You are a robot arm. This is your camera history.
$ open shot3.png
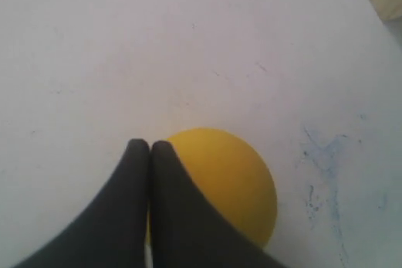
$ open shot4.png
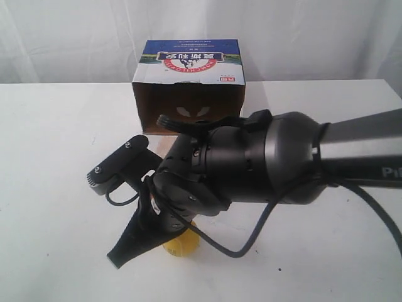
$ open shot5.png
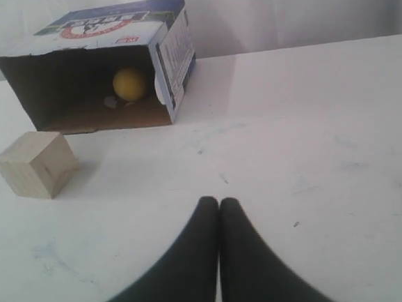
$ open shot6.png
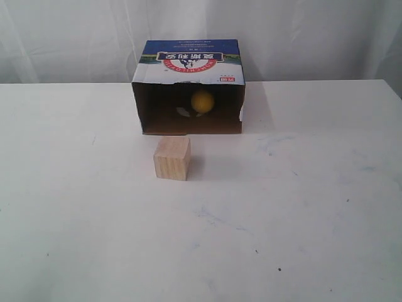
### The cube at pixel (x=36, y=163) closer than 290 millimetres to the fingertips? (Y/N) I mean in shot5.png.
N

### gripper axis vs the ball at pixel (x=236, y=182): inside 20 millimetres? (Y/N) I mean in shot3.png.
N

